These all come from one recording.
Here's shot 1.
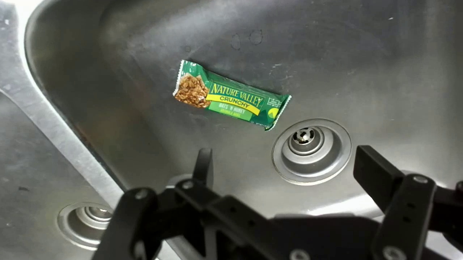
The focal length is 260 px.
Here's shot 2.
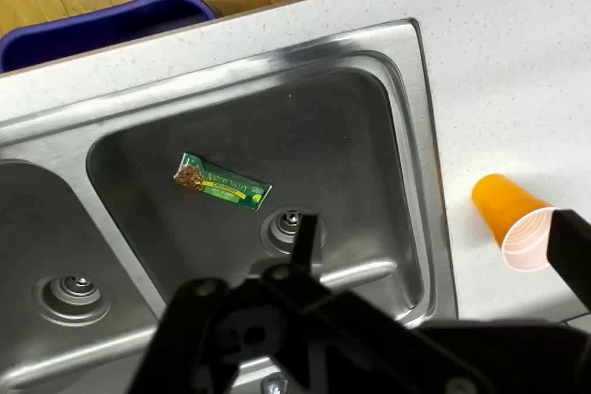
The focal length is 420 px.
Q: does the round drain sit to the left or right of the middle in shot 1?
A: Right
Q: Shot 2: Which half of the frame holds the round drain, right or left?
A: Left
